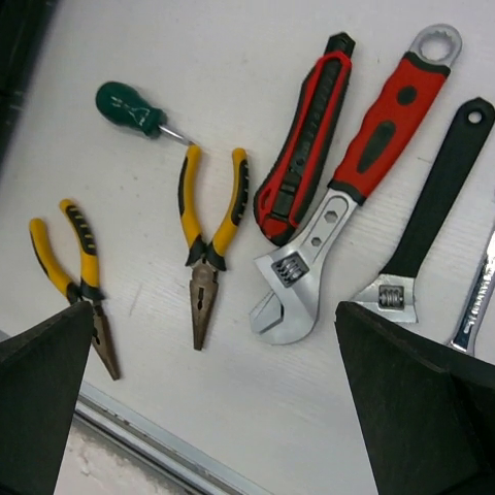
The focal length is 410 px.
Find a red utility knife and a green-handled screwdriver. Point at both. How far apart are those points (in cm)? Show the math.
Red utility knife: at (282, 200), depth ≈ 29.5 cm
Green-handled screwdriver: at (122, 105), depth ≈ 32.9 cm
Gap across the image ≈ 14.9 cm
Depth gap = 32.9 - 29.5 = 3.4 cm
Total distance = √(gap across the image² + depth gap²) = √(14.9² + 3.4²) = 15.3 cm
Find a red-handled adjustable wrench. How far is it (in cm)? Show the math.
Position in the image: (285, 317)
Opposite edges: (259, 338), (426, 28)
Span in pixels = √((426 - 259)² + (338 - 28)²) = 352 px
Real span ≈ 24.9 cm
Depth = focal length × real span / span in pixels = 410 × 24.9 / 352 = 29.0 cm
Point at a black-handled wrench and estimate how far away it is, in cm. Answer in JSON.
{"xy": [388, 296], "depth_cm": 27.7}
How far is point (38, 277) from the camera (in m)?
0.381
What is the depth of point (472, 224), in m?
0.271
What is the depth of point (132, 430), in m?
0.346
